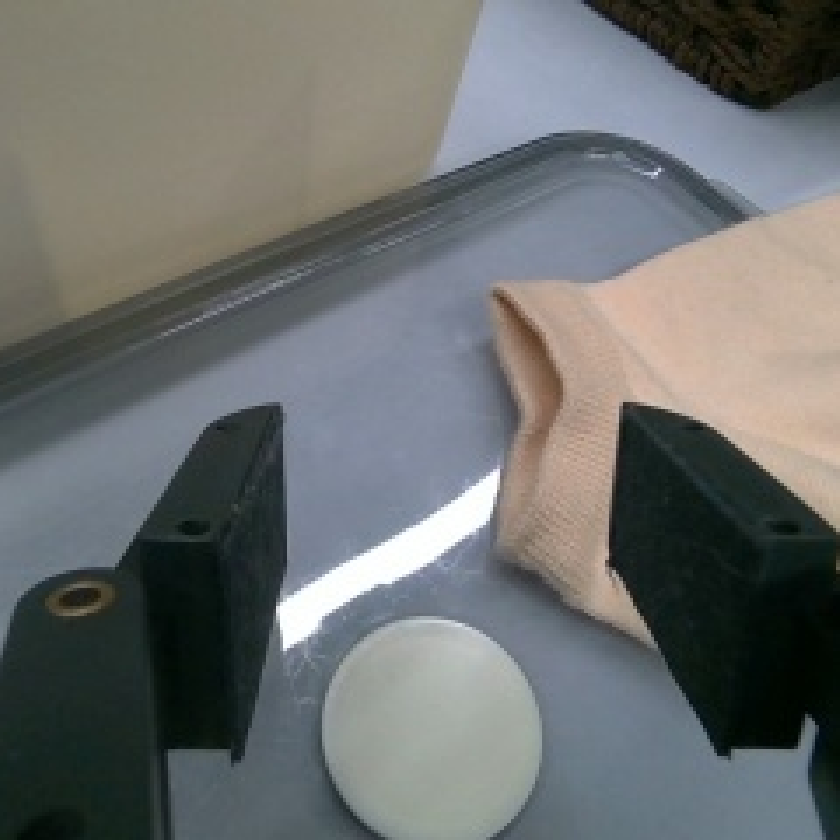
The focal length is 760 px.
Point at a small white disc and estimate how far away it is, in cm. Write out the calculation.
Location: (428, 726)
Opposite edges: (323, 729), (540, 729)
Size in the image = 540 − 323 = 217 px
Real size ≈ 3.5 cm
Depth = focal length × real size ÷ size in the image = 760 × 3.5 ÷ 217 = 12.3 cm
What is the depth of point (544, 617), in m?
0.136
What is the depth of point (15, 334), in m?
0.148
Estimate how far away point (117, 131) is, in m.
0.126
